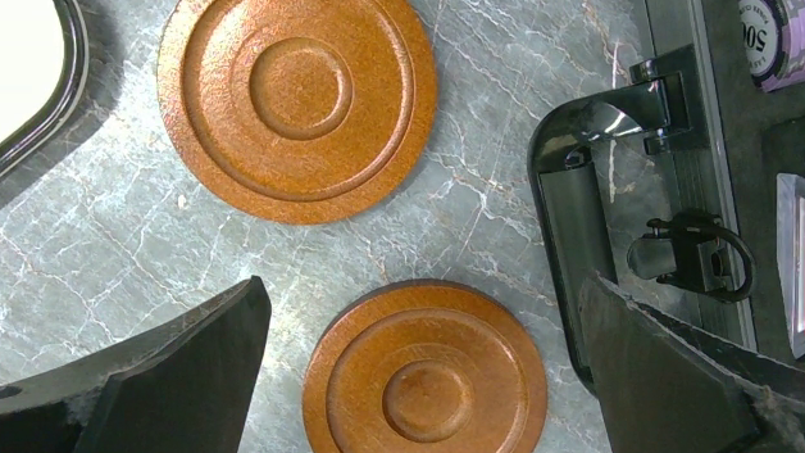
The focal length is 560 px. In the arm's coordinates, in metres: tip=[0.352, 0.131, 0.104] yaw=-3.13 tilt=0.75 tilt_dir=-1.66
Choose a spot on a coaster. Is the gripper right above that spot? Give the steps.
Coaster: at (426, 374)
Going straight down, the gripper lands at: (406, 236)
Offset right in the picture ~ 0.007 m
Offset up in the picture ~ -0.062 m
Picture right, in the arm's axes = (cos(yaw), sin(yaw)) = (cos(-3.13), sin(-3.13)) = (-1.000, -0.012)
Picture up, in the arm's axes = (-sin(yaw), cos(yaw)) = (0.012, -1.000)
Move = offset right * picture right + offset up * picture up = 0.007 * (-1.000, -0.012) + (-0.062) * (0.012, -1.000) = (-0.008, 0.062) m
New position = tip + move = (0.352, 0.131) + (-0.008, 0.062) = (0.344, 0.193) m
Distance to move = sqrt((-0.008)**2 + 0.062**2) = 0.063 m
Lined up (within 0.02 m)? 0.063 >= 0.02, so no
